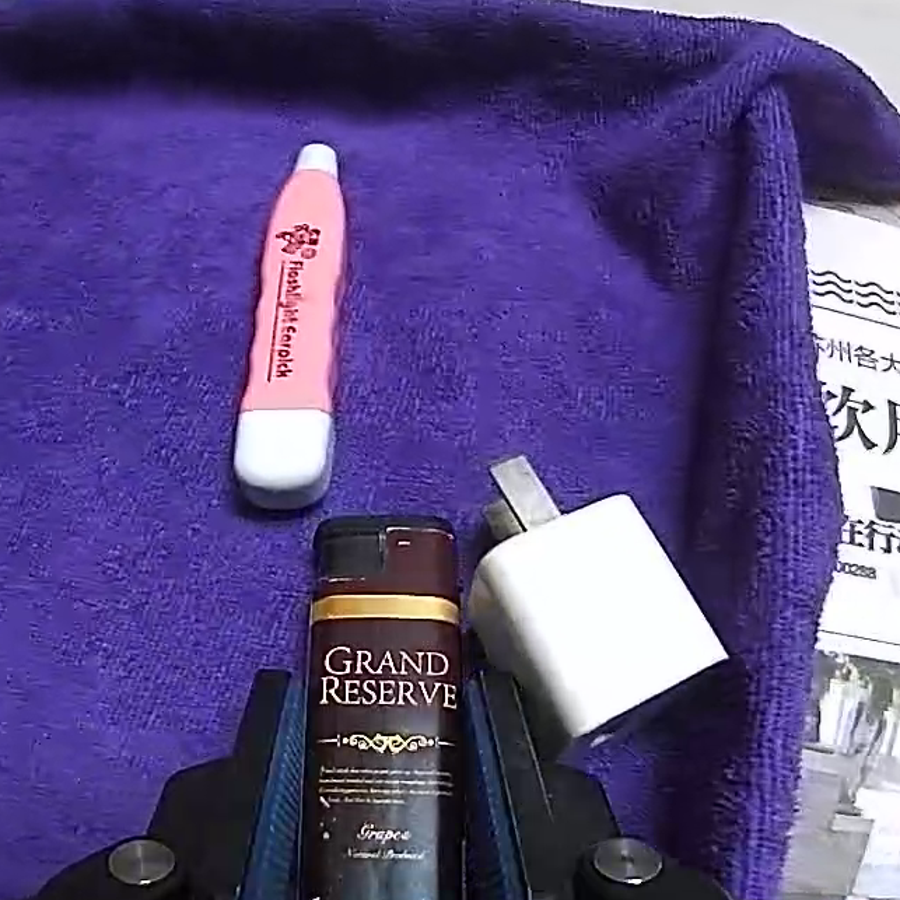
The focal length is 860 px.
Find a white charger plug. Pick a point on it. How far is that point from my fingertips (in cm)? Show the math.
Where the fingertips would meet: at (389, 718), depth ≈ 12.9 cm
White charger plug: at (591, 610), depth ≈ 10.9 cm
Ahead = object depth - fingertip depth = 10.9 - 12.9 = -2.0 cm
Right of the fingertips ≈ 2.6 cm
Down from the fingertips ≈ -2.0 cm
Total distance = √(ahead² + right² + down²) = √((-2.0)² + 2.6² + (-2.0)²) = 3.8 cm
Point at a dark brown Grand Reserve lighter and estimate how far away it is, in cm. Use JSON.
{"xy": [384, 771], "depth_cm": 10.9}
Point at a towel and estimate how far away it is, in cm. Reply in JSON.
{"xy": [87, 366], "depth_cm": 16.8}
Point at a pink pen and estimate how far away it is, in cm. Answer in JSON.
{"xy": [293, 338], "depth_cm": 15.2}
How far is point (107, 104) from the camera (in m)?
0.210
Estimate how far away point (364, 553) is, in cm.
13.2
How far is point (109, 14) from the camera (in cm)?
19.4
